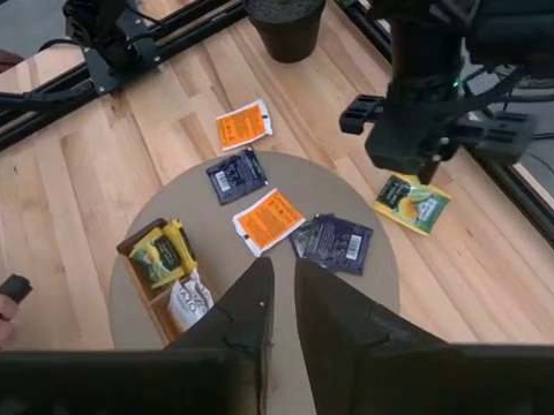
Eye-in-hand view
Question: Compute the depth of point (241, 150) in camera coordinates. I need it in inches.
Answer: It's 21.6 in away.

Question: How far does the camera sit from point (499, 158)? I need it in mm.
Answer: The depth is 338 mm.

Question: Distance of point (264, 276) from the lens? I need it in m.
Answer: I'd say 0.090 m.

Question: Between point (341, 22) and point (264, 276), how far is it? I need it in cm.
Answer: Approximately 62.3 cm.

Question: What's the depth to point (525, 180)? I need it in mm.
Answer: Maybe 469 mm.

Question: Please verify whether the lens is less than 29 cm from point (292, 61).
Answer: no

